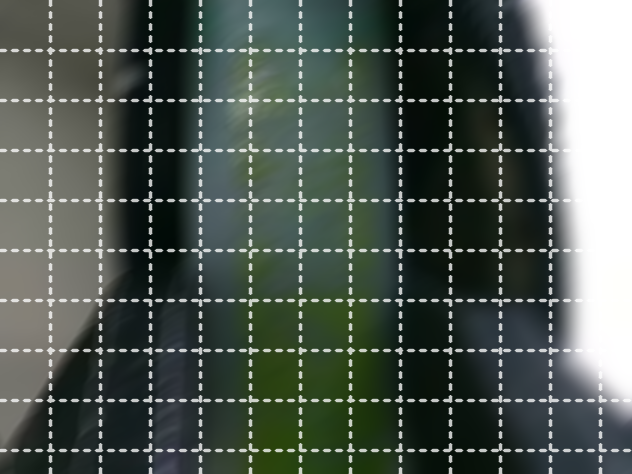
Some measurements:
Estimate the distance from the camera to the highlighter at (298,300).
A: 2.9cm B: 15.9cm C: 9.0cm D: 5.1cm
C
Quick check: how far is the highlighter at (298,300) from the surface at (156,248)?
1.7cm.
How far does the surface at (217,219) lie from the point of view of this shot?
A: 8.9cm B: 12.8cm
A
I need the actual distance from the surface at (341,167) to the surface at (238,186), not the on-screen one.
1.2cm.
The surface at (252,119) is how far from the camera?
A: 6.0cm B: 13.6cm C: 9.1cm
C
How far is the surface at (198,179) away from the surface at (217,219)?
0.5cm.
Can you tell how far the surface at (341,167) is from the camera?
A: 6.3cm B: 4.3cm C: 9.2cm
C
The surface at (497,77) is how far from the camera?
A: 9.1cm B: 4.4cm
A
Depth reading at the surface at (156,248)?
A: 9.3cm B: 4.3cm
A
